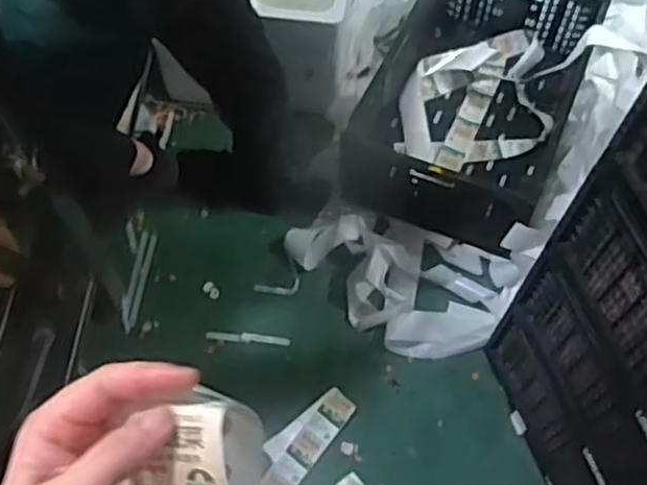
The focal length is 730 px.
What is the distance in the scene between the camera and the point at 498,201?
4.752 ft

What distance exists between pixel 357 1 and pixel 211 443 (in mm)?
1564

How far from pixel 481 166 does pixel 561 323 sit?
22.29 inches

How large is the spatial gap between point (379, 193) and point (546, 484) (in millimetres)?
656

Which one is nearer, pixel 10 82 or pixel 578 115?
pixel 10 82

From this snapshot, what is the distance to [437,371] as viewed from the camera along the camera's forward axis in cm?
142.1

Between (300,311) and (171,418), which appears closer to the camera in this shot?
(171,418)

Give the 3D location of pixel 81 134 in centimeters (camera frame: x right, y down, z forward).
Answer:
(-34.2, -15.4, 105.9)

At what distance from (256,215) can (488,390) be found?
1.925 ft

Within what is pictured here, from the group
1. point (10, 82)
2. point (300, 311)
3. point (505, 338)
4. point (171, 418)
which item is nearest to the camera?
point (171, 418)

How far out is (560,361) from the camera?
3.720ft

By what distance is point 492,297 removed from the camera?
145.7 centimetres

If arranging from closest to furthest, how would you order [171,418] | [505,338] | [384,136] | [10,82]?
[171,418] < [10,82] < [505,338] < [384,136]

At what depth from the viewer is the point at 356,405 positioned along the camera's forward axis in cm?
138.8

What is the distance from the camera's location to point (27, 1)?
828 millimetres

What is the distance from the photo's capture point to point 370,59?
1733 mm

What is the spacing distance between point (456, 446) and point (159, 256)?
2.270 feet

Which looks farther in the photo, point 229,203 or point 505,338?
point 229,203

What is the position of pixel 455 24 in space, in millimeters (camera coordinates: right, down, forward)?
(320, -529, 1748)

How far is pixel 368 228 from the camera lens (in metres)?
1.507

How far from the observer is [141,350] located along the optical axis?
4.711 ft

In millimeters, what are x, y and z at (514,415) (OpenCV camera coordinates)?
(364, 329, 1378)

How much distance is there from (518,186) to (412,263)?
305 mm
